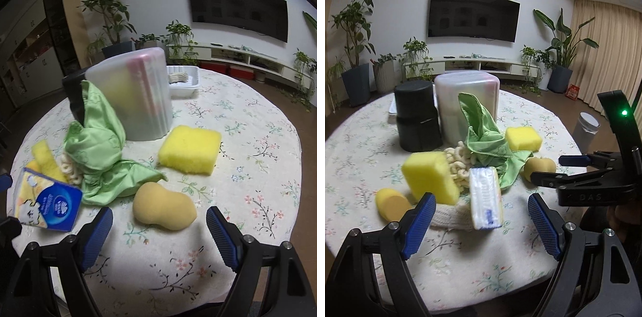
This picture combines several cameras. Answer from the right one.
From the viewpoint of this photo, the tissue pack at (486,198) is 11.6cm away.
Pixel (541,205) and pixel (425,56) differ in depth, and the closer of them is pixel (541,205).
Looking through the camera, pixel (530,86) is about 222.3cm away.
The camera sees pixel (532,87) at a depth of 217.1cm.
